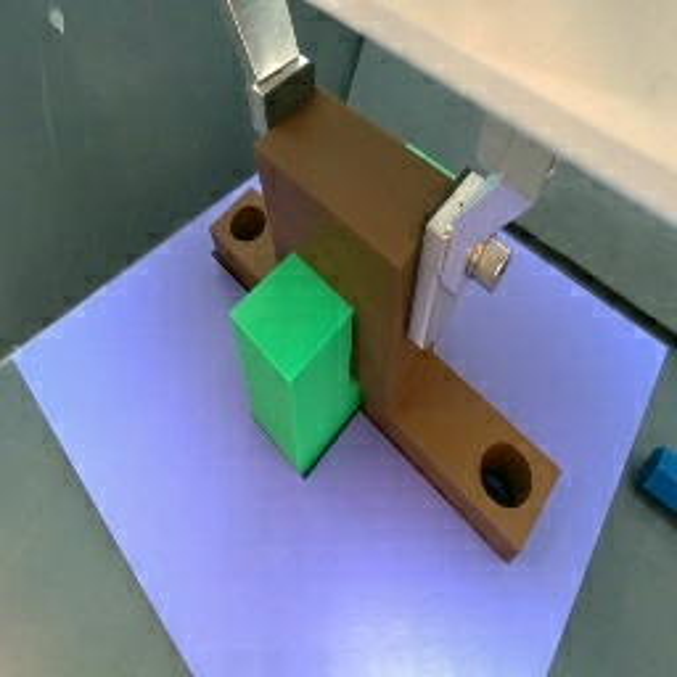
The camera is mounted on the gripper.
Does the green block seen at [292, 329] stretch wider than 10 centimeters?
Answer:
no
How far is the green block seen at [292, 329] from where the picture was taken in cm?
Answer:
about 13.6 centimeters
